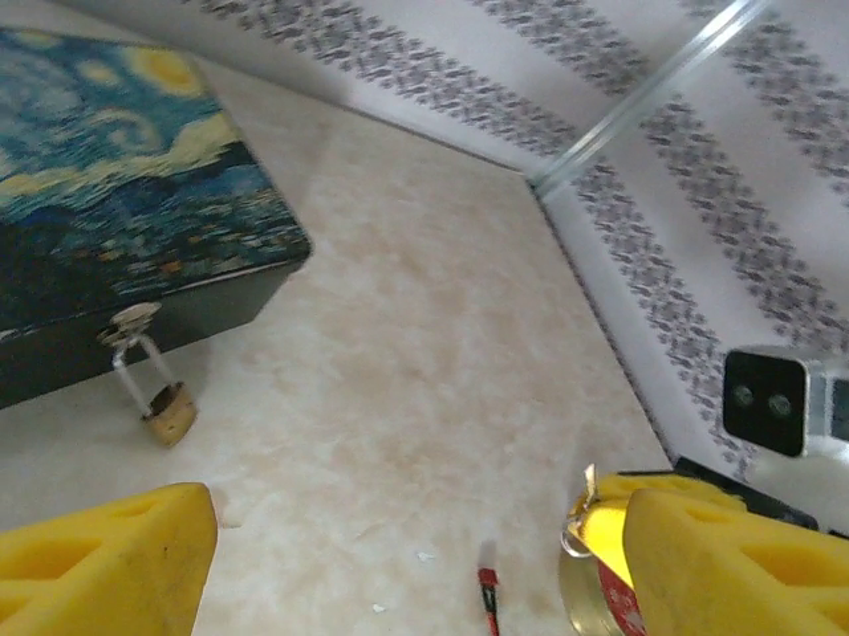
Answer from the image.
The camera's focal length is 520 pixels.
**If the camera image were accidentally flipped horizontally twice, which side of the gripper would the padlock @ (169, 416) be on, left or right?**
left

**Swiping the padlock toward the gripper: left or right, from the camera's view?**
right

